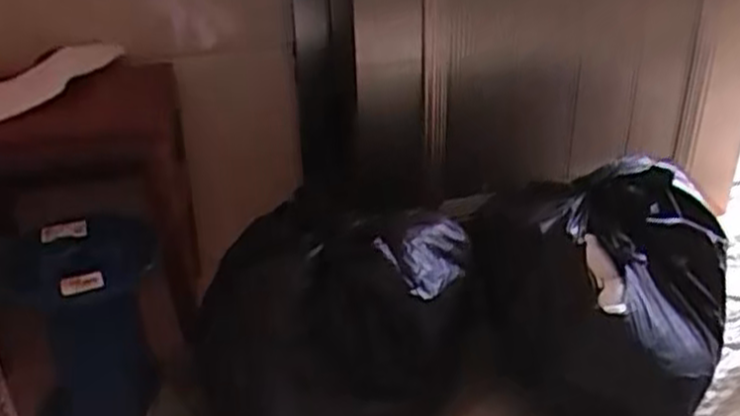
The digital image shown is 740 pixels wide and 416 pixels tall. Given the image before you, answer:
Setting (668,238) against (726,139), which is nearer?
(668,238)

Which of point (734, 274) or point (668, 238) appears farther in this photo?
point (734, 274)

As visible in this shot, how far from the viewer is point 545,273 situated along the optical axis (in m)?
1.054

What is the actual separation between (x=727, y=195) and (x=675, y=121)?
21.7 centimetres

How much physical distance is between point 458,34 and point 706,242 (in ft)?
1.639

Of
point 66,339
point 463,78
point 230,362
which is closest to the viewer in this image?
point 66,339

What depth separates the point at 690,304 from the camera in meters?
1.118

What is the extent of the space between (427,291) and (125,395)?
0.404 metres

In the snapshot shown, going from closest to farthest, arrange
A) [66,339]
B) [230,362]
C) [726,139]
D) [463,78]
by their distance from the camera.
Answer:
[66,339] < [230,362] < [463,78] < [726,139]

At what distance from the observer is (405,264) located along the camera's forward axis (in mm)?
970

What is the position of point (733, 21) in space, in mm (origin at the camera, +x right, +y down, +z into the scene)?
(663, -341, 1470)

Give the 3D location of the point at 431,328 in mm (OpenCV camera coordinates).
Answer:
(79, 154, 1010)

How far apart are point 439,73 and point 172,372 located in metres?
0.640

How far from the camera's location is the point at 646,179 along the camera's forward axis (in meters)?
1.163

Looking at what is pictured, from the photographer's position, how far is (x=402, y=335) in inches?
39.63

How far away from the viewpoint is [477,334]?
102.5cm

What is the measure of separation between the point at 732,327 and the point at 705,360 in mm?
257

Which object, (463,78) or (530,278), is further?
(463,78)

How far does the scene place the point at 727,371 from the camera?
1210mm

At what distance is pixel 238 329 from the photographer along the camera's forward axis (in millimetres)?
1031

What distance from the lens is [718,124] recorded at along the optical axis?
1.547 meters

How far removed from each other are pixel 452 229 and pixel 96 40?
1.695 ft

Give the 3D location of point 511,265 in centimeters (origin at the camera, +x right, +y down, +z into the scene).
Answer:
(18.9, 7.7, 105.8)
